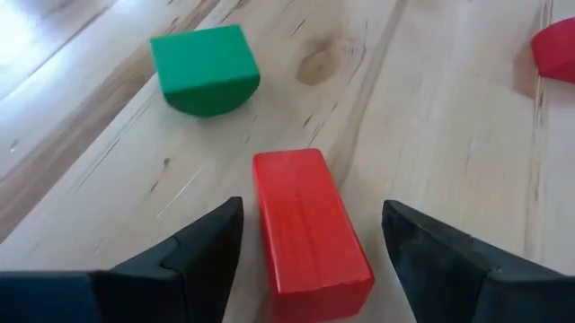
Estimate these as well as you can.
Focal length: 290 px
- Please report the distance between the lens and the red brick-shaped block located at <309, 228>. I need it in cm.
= 8.7
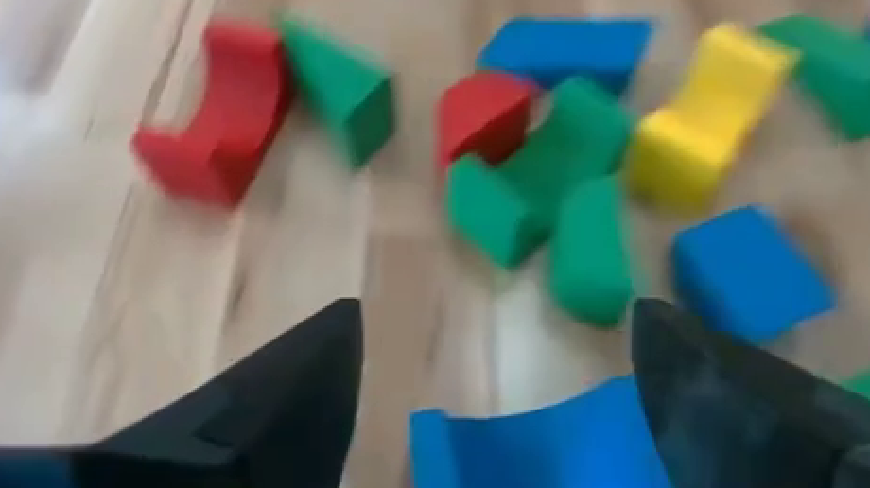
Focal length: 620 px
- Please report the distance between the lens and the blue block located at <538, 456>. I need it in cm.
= 16.6
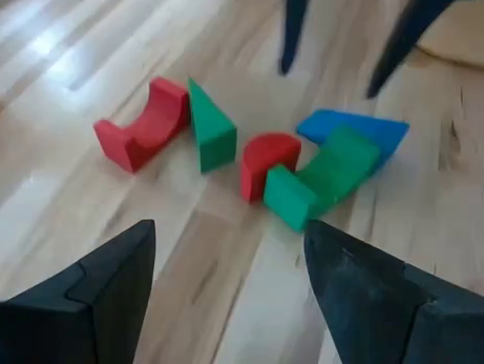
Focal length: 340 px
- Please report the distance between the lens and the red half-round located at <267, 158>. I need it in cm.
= 18.8
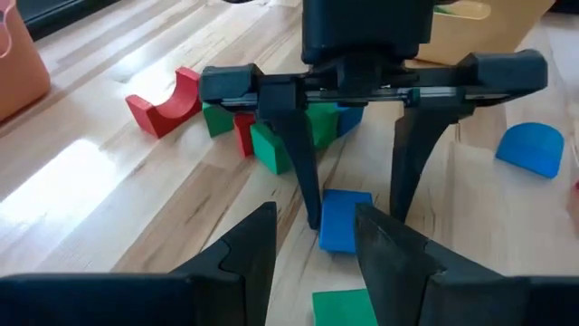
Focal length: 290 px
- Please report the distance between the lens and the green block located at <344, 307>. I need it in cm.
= 13.4
